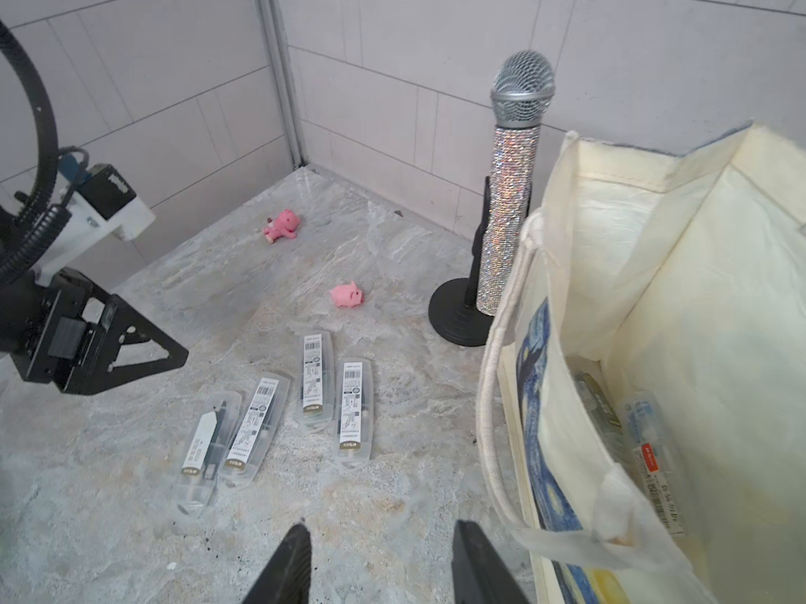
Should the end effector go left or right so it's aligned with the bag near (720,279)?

Right

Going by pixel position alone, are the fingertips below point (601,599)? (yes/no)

No

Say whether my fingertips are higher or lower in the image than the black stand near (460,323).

Lower

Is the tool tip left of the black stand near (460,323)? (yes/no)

Yes

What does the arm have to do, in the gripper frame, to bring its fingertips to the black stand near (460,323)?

Right by 0.105 m, down by 0.143 m, forward by 0.413 m

